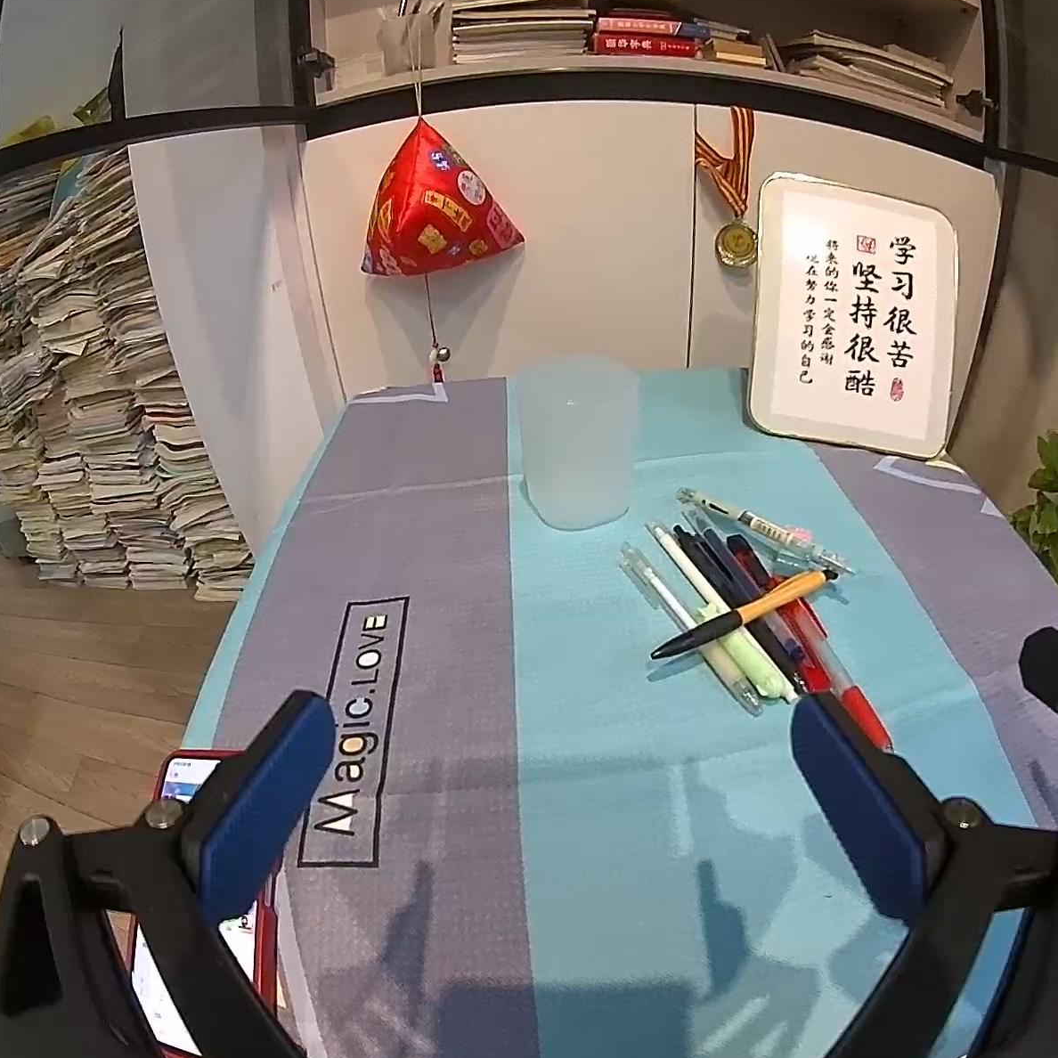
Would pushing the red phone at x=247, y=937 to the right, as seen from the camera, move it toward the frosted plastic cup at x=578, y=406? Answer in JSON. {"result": "yes"}
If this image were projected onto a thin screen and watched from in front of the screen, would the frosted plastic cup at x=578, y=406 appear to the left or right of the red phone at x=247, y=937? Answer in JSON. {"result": "right"}
